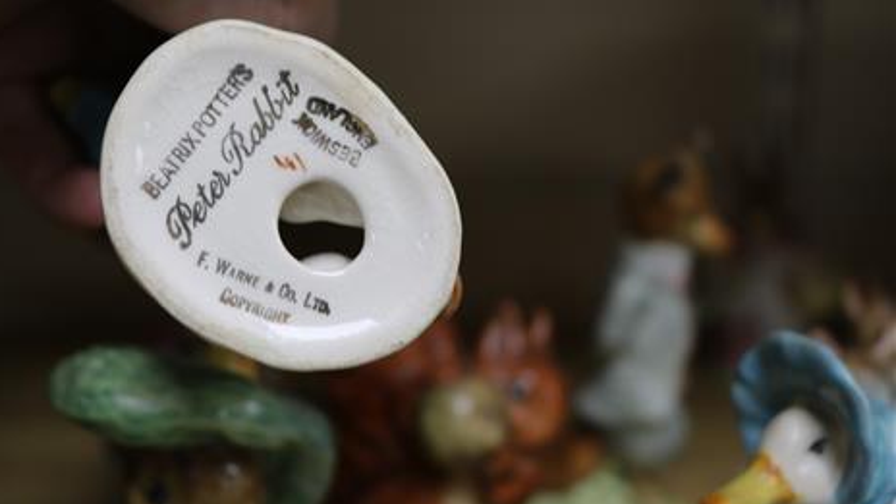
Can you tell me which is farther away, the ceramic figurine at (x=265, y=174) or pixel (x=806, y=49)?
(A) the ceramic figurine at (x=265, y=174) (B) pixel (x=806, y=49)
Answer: B
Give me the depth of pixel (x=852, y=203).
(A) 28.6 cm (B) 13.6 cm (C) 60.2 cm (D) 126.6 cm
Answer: C
